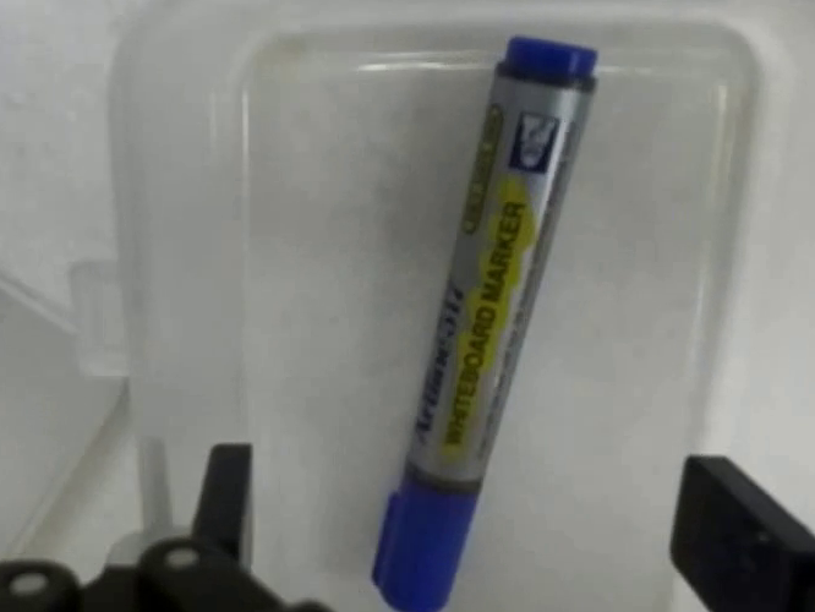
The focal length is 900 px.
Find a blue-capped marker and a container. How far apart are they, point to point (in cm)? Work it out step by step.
Blue-capped marker: at (485, 312), depth ~ 18.0 cm
Container: at (618, 312), depth ~ 20.0 cm
Gap across the image ~ 3.4 cm
Depth gap = 20.0 - 18.0 = 2.0 cm
Distance = sqrt(gap across the image**2 + depth gap**2) = sqrt(3.4**2 + 2.0**2) = 3.9 cm
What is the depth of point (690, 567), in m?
0.158
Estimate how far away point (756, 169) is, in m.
0.186
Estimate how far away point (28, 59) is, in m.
0.189
